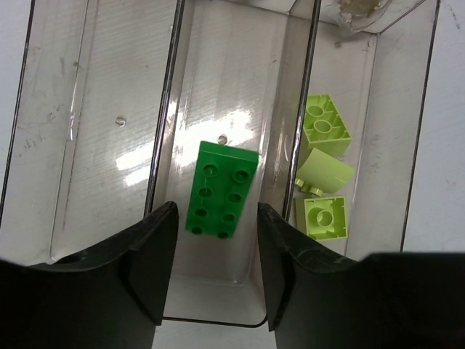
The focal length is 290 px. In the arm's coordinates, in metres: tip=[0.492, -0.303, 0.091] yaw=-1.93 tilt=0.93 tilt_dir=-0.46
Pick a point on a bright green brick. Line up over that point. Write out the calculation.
Bright green brick: pixel (327, 132)
Where the gripper would land: (216, 208)
Offset right in the image ≈ 0.081 m
Offset up in the image ≈ 0.050 m
Image right, in the arm's axes = (cos(yaw), sin(yaw)) = (cos(-1.93), sin(-1.93)) = (-0.352, -0.936)
Image up, in the arm's axes = (-sin(yaw), cos(yaw)) = (0.936, -0.352)
Move = offset right · image right + offset up · image up = 0.081 · (-0.352, -0.936) + 0.050 · (0.936, -0.352) = (0.018, -0.093) m
Target = tip + move = (0.492, -0.303) + (0.018, -0.093) = (0.510, -0.396) m
Length of the move = √(0.018² + (-0.093)²) = 0.095 m
Lined up before the move (within 0.02 m)? 0.095 ≥ 0.02, so no
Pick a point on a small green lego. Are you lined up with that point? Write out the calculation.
Small green lego: pixel (225, 169)
Where the gripper would land: (216, 208)
Offset right in the image ≈ 0.003 m
Offset up in the image ≈ 0.020 m
Image right, in the arm's axes = (cos(yaw), sin(yaw)) = (cos(-1.93), sin(-1.93)) = (-0.352, -0.936)
Image up, in the arm's axes = (-sin(yaw), cos(yaw)) = (0.936, -0.352)
Move = offset right · image right + offset up · image up = 0.003 · (-0.352, -0.936) + 0.020 · (0.936, -0.352) = (0.018, -0.010) m
Target = tip + move = (0.492, -0.303) + (0.018, -0.010) = (0.510, -0.313) m
Length of the move = √(0.018² + (-0.010)²) = 0.021 m
Lined up (within 0.02 m)? 0.021 ≥ 0.02, so no
